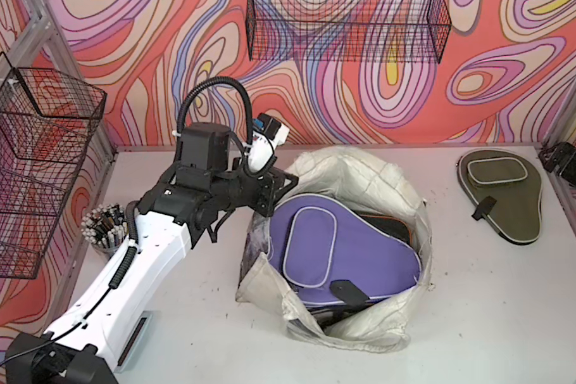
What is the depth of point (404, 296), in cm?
73.3
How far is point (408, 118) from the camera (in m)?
1.200
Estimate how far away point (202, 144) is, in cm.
60.1
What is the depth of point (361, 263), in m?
0.816
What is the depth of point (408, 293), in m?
0.736
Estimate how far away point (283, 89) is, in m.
1.138
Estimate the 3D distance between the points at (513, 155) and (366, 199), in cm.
55.8
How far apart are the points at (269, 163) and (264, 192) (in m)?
0.068
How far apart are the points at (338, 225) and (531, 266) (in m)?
0.472
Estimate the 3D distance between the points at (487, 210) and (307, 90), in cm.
51.4
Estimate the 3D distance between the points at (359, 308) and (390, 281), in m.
0.072
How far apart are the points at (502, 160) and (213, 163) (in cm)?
81.6
